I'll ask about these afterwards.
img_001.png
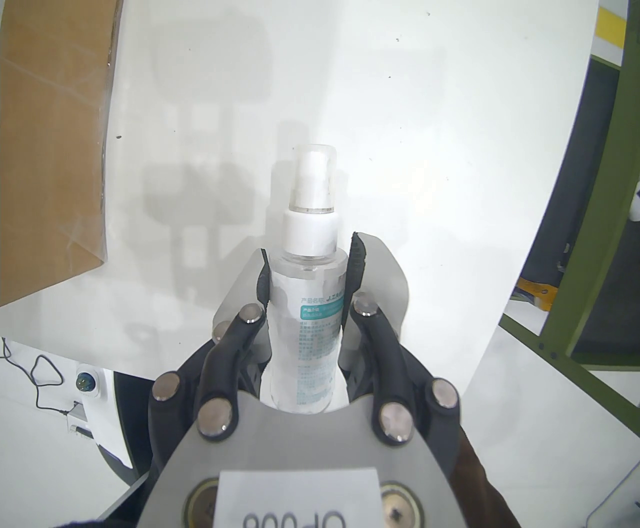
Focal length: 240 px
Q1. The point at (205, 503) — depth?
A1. 45 mm.

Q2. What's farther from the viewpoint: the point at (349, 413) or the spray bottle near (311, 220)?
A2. The spray bottle near (311, 220).

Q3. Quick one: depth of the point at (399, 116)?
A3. 141 mm.

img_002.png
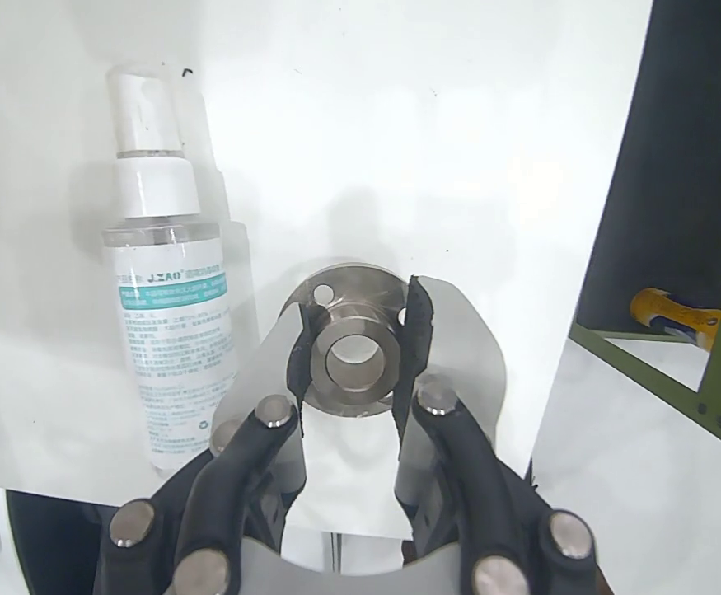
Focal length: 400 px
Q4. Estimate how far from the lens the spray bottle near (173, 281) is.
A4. 137 mm.

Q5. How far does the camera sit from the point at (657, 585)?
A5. 1030 mm.

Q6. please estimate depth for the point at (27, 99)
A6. 147 mm.

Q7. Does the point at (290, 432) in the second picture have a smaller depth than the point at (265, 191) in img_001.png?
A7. Yes.

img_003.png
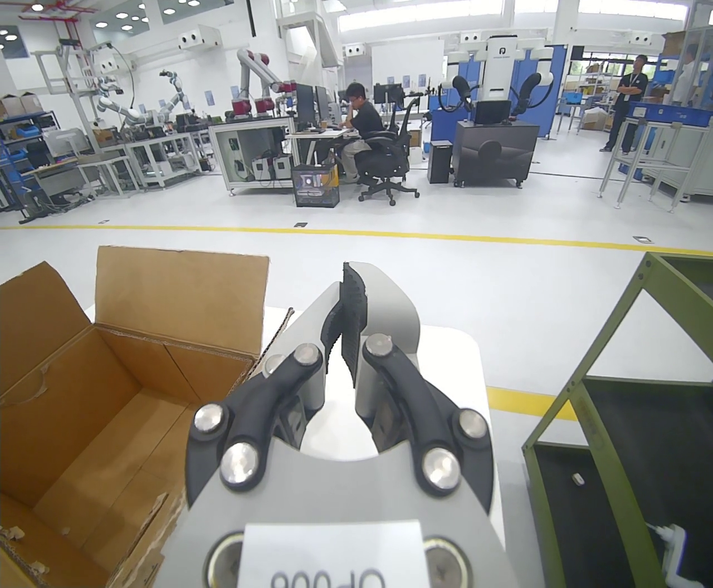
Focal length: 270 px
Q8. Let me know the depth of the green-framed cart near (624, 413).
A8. 516 mm.

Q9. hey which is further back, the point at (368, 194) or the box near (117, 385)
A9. The point at (368, 194).

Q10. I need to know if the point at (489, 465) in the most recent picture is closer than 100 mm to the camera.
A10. Yes.

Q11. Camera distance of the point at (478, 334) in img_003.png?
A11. 1306 mm.

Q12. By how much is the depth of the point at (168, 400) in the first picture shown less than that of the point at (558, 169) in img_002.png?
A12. 86 mm.

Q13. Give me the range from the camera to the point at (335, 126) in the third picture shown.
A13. 3203 mm.

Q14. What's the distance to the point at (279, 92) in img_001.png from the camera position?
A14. 141 mm.

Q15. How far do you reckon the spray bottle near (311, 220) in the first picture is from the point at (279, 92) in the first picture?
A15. 94 mm.

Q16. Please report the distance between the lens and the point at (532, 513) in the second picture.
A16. 71 mm.

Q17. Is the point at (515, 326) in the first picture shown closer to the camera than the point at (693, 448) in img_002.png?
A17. Yes.

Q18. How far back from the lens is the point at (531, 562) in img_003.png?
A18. 643 mm.

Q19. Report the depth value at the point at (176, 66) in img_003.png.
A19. 5061 mm.

